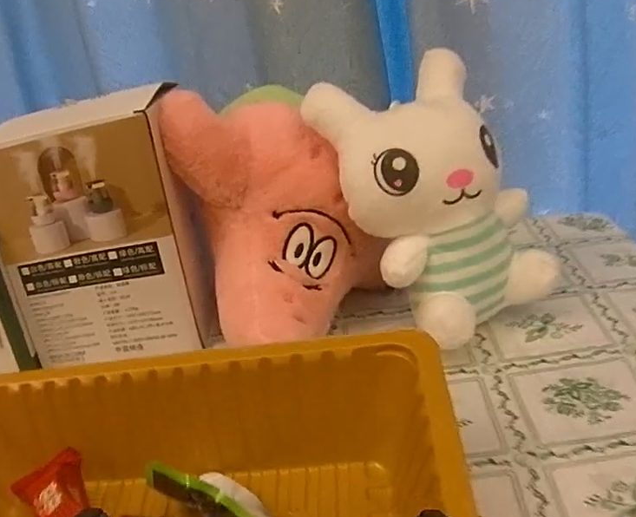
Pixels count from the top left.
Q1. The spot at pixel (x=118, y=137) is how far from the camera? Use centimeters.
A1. About 40.7 centimeters.

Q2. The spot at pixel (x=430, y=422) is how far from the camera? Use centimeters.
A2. About 26.2 centimeters.

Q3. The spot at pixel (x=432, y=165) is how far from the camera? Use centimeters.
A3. About 40.1 centimeters.

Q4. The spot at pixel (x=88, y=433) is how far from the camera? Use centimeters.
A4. About 33.1 centimeters.

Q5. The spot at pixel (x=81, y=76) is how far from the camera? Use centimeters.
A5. About 73.5 centimeters.

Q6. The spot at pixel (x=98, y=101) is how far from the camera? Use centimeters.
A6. About 45.5 centimeters.

